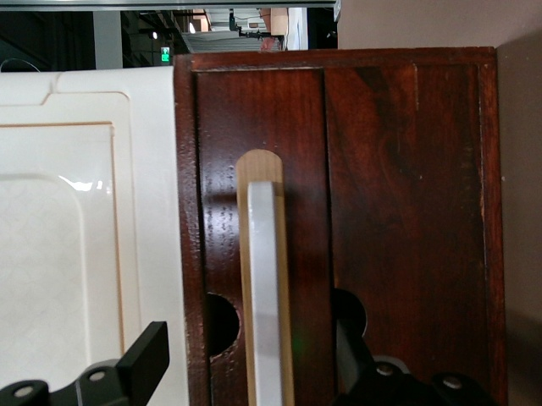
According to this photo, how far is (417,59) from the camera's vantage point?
19.8 cm

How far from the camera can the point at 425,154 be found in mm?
202

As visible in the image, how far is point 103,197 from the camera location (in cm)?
20.6

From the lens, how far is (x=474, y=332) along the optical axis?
0.682ft

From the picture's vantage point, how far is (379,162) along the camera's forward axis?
7.97 inches

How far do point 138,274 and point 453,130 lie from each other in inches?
8.55

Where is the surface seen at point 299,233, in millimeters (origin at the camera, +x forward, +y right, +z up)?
(205, 16, -16)

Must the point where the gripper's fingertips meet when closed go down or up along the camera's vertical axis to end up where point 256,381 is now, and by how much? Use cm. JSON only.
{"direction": "down", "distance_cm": 4.3}

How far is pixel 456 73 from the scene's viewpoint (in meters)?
0.199

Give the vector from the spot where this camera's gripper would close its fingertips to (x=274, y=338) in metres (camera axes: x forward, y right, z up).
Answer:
(0.013, 0.013, -0.019)

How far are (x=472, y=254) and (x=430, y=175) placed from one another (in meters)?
0.057

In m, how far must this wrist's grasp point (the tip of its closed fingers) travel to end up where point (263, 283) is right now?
0.018

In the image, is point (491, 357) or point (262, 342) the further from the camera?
point (491, 357)

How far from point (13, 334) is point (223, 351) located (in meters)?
0.137

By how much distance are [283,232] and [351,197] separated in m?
0.047

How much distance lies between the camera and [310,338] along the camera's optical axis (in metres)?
0.207

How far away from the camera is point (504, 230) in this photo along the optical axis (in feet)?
0.661

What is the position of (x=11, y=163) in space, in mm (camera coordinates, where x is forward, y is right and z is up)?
(205, -164, 28)

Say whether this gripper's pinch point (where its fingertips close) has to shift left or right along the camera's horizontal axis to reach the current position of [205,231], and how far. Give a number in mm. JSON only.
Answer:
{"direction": "left", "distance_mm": 31}

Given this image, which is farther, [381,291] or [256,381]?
[381,291]

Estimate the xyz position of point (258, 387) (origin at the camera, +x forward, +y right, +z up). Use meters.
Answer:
(0.179, -0.008, -0.099)

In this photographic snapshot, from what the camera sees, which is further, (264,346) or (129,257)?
(129,257)

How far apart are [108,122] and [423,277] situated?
0.722ft

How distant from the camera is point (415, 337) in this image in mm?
208

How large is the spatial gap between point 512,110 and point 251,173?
0.157m
